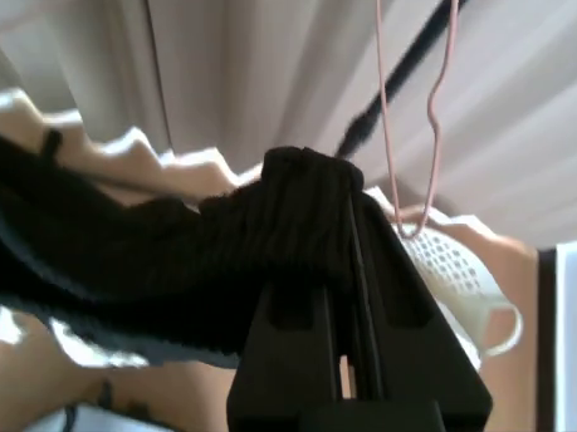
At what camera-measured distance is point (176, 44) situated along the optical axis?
0.839m

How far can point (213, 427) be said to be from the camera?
1.152 metres

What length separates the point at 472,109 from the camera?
86.2 centimetres

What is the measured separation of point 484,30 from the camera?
661mm

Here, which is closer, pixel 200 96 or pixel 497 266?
pixel 200 96

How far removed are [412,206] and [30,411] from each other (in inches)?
49.26

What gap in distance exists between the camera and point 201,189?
136.9 centimetres

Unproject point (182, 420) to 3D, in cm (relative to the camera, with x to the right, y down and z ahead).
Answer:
(-29.3, 57.0, 114.3)

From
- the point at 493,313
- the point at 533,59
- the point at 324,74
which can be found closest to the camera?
the point at 533,59

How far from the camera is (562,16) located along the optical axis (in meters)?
0.601

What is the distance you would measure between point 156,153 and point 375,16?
32.82 inches

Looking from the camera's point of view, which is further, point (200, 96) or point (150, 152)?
point (150, 152)

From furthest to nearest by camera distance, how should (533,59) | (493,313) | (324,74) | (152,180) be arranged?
1. (152,180)
2. (493,313)
3. (324,74)
4. (533,59)

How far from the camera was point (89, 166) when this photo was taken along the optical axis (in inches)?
51.76

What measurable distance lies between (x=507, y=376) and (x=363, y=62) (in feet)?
3.993

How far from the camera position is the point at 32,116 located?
1250 mm

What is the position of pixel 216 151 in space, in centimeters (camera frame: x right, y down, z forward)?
(-22.8, -20.9, 133.1)

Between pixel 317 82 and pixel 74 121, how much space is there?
0.800m

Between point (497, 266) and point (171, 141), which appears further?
point (497, 266)

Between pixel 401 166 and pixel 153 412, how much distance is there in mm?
970

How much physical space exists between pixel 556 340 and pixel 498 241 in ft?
1.296

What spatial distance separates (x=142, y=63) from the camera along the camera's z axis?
34.60 inches

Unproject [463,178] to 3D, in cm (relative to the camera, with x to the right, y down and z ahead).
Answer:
(49.4, -10.5, 113.9)
